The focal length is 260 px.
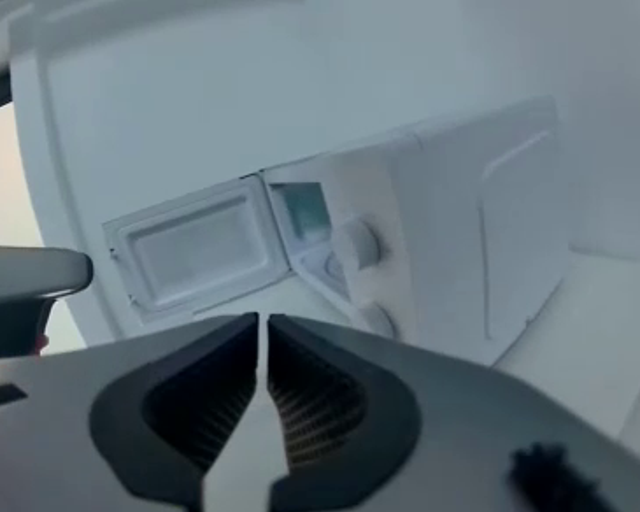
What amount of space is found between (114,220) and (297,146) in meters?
0.565

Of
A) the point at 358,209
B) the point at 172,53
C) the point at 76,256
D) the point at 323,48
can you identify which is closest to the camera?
the point at 76,256

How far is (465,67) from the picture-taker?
383 mm

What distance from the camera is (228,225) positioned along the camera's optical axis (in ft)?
1.748

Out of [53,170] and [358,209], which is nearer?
[358,209]

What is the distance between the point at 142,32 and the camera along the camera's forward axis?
0.504 m

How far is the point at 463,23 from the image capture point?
1.096 ft

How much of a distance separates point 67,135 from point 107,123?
0.141m

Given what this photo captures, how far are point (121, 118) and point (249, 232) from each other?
537 mm

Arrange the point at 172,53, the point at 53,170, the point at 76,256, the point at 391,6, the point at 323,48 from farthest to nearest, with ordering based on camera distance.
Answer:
1. the point at 323,48
2. the point at 172,53
3. the point at 53,170
4. the point at 391,6
5. the point at 76,256

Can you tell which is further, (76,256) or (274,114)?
(274,114)

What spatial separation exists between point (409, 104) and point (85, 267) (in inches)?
25.57

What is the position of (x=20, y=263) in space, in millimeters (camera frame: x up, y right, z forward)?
(-16, -151, 87)

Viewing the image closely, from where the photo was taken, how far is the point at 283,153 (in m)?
0.766

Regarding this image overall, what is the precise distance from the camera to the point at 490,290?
0.727 feet

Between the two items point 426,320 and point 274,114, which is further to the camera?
point 274,114

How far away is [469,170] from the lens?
0.177 meters

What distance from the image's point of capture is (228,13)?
23.08 inches

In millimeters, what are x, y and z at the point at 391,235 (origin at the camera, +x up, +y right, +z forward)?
(12, 46, 174)

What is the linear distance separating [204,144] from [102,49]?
0.476m

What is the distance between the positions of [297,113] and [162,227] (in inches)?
21.63

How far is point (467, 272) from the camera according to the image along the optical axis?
0.201 m

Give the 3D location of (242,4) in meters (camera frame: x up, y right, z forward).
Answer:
(0.819, -0.222, 0.593)
